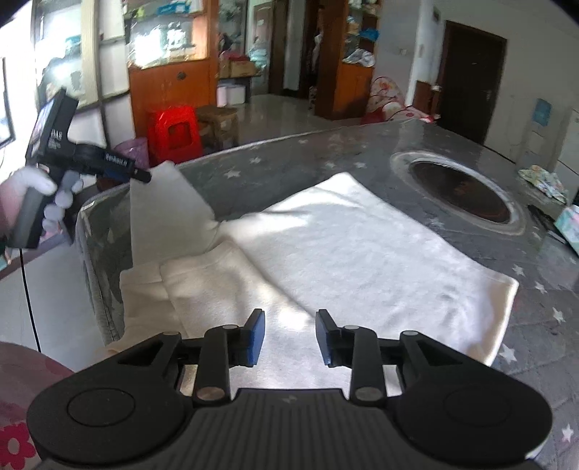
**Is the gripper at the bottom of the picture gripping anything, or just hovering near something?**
nothing clearly gripped; it's over the cream cloth

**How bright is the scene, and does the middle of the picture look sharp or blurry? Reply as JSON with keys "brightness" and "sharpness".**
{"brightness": "well lit", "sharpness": "sharp"}

**Which is at less depth: the surface at (173,161) or the surface at (221,72)?**
The surface at (173,161).

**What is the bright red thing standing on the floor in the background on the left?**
a red plastic stool

